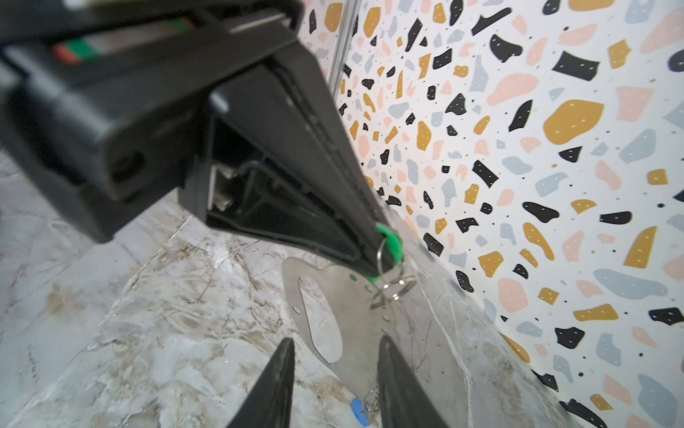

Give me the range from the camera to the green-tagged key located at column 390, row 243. About 3.5 in
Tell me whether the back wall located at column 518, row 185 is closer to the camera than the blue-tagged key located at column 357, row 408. No
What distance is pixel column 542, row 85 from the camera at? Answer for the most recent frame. About 15.0 in
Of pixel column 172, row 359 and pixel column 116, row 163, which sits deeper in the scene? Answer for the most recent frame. Pixel column 172, row 359
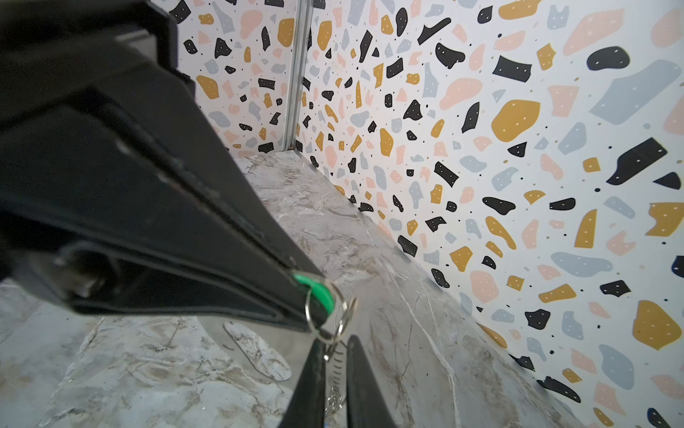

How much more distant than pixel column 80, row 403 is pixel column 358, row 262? About 10.1 in
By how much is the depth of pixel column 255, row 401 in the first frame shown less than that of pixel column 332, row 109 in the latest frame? 24.3 in
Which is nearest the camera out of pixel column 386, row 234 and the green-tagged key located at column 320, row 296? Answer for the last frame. The green-tagged key located at column 320, row 296
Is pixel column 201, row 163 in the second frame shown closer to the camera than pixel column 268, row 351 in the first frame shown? Yes
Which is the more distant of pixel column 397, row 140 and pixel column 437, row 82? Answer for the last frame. Pixel column 397, row 140
